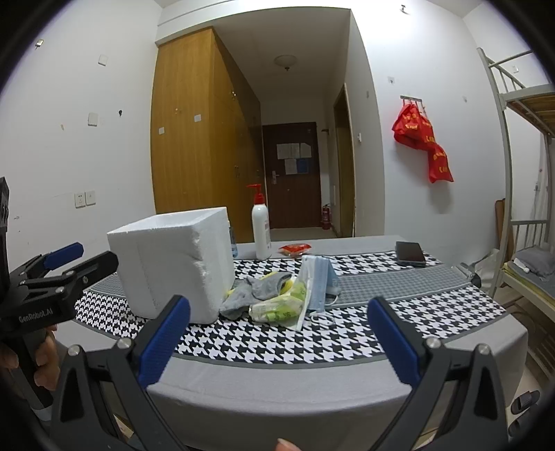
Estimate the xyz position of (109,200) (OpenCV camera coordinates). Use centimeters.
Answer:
(-114.4, -23.9, 108.9)

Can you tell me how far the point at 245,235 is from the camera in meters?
2.479

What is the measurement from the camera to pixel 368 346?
22.9 centimetres

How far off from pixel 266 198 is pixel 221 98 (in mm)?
2539

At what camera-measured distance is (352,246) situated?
608 millimetres

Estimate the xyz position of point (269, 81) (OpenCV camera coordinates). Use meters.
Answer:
(-0.142, -2.417, 2.690)

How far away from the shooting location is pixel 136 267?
277 mm

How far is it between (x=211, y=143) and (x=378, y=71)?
4.672ft

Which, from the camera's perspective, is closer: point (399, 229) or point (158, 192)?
point (399, 229)

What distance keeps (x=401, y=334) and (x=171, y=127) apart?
6.305 feet

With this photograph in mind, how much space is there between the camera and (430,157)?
1.182m

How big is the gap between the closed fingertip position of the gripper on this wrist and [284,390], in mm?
137

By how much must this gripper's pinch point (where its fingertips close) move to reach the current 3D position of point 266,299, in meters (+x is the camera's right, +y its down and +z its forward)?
(-0.019, 0.068, 0.210)

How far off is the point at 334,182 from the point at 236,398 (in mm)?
3404

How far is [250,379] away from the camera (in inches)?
7.83

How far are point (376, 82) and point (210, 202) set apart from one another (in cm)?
158.5

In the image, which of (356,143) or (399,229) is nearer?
(399,229)

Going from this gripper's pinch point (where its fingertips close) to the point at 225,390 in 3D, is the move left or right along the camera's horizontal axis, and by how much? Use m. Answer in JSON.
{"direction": "left", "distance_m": 0.058}

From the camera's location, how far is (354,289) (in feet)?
1.228

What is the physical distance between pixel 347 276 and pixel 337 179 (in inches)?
113.23

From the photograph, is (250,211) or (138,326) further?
(250,211)

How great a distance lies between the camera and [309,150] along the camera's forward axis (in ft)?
12.347

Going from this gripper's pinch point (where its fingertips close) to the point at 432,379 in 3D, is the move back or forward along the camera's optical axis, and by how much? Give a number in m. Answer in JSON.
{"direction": "back", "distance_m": 0.086}

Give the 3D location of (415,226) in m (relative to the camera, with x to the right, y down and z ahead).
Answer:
(1.035, -0.073, 1.363)

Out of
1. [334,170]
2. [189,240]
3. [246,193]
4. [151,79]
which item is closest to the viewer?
[189,240]

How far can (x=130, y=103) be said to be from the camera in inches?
44.43

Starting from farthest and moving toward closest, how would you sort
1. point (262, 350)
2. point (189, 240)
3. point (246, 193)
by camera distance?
point (246, 193)
point (189, 240)
point (262, 350)
